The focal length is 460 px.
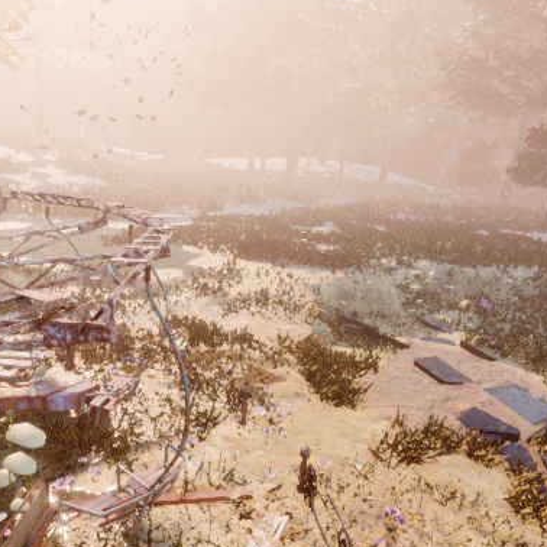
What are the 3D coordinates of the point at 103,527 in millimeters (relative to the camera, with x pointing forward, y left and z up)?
(4042, 1614, -2415)

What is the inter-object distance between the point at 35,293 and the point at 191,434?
654 cm

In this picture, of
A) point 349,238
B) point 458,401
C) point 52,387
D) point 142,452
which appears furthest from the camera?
point 349,238

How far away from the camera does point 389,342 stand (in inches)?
556

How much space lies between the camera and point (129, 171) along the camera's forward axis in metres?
48.7

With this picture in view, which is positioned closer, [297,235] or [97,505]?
[97,505]

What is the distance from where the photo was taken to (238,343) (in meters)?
12.6

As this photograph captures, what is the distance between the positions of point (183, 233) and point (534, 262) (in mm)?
17087

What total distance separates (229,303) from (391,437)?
8010 mm

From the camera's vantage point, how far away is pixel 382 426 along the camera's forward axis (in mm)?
9065

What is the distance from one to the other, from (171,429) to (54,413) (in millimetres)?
2140

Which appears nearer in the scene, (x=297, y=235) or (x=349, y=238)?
(x=349, y=238)

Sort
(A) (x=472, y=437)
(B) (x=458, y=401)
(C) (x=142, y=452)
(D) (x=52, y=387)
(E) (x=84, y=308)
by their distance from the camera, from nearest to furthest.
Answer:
(E) (x=84, y=308) → (C) (x=142, y=452) → (D) (x=52, y=387) → (A) (x=472, y=437) → (B) (x=458, y=401)

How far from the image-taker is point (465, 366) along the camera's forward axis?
43.6 ft

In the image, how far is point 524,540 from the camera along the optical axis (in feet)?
22.2

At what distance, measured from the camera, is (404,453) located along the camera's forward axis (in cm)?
807

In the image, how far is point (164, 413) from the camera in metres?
8.36

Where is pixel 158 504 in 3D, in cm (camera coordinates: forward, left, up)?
(539, 143, -287)

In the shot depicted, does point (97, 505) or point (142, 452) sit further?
point (142, 452)

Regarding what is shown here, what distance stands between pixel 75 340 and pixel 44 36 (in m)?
56.4

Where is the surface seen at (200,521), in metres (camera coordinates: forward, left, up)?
(6.01, 1.01, -3.41)

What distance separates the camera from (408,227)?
33701 mm

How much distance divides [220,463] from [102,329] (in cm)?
550
